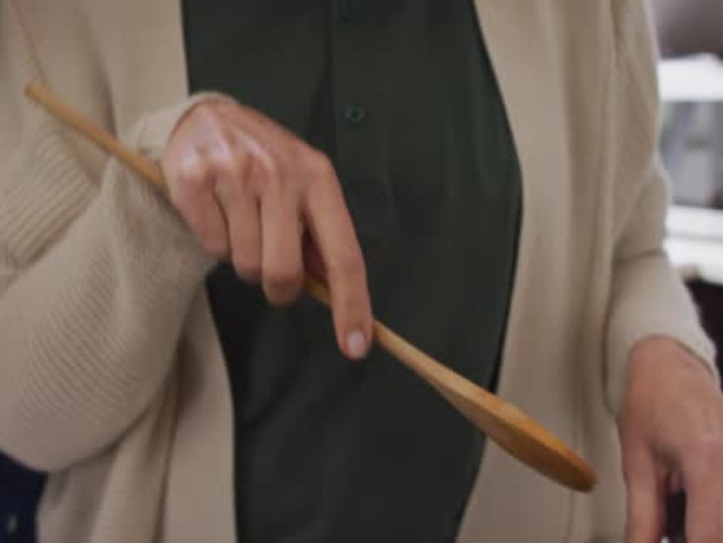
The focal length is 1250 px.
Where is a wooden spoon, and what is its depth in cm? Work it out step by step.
Position in the image: (414, 359)
Edges: (26, 89), (591, 486)
Size in pixels = sqrt((591 - 26)^2 + (486 - 89)^2) = 691 px
Physical size ≈ 29.5 cm
Distance = focal length * physical size / size in pixels = 1250 * 29.5 / 691 = 53.4 cm
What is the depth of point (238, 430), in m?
0.70
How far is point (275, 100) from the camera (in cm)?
68.9
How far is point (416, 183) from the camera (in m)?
0.70
